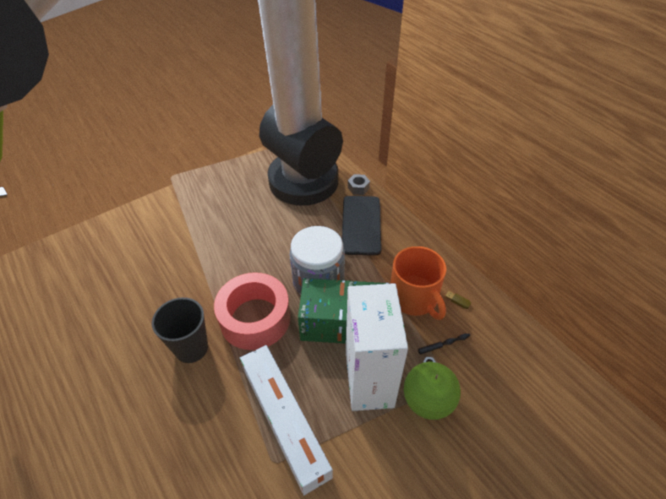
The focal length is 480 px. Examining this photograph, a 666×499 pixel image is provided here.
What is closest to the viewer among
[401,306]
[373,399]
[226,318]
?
[373,399]

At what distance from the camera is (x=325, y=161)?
35.64 inches

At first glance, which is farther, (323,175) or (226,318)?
(323,175)

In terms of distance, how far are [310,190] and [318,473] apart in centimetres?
51.4

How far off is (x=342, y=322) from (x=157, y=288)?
13.27 inches

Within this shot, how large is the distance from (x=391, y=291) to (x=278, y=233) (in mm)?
356

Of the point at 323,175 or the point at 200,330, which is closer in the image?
the point at 200,330

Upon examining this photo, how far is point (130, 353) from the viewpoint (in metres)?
0.744

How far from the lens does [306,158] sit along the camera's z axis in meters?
0.861

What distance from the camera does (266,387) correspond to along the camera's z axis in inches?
26.16

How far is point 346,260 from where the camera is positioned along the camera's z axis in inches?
33.84

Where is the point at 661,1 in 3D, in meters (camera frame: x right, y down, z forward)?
(0.454, -0.343, 0.667)

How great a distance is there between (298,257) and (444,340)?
0.260 meters

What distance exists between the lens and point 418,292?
735mm

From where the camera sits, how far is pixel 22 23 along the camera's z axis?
1.320 feet

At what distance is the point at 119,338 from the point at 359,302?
0.410 m

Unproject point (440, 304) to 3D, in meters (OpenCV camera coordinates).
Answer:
(0.161, 0.082, 0.722)

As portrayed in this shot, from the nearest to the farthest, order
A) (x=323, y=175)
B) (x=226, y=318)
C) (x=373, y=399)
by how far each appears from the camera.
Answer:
(x=373, y=399)
(x=226, y=318)
(x=323, y=175)

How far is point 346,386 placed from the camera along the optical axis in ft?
2.314

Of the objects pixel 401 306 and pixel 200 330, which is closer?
pixel 200 330

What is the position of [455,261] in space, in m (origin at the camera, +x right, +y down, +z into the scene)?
(0.217, 0.021, 0.859)

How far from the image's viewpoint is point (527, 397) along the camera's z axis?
694mm

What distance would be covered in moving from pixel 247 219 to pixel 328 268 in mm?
256
